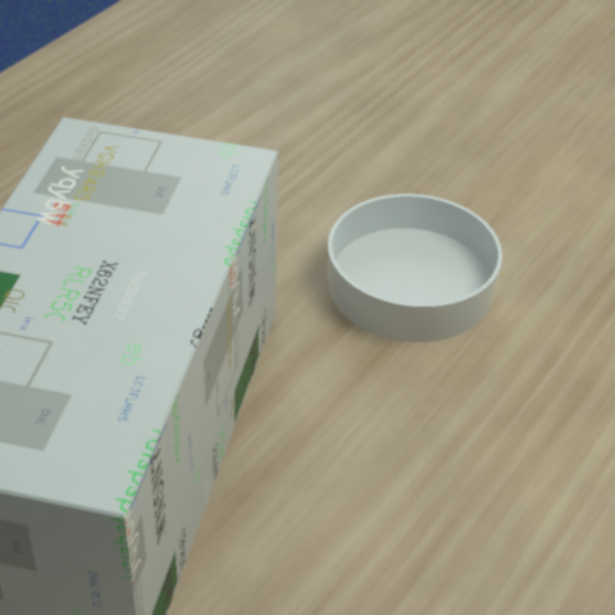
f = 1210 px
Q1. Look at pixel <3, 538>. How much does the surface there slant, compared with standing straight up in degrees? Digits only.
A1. 0

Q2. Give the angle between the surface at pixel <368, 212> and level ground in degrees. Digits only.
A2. 88

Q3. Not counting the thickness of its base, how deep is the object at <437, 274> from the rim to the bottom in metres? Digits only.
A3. 0.019

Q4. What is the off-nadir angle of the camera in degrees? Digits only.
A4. 47

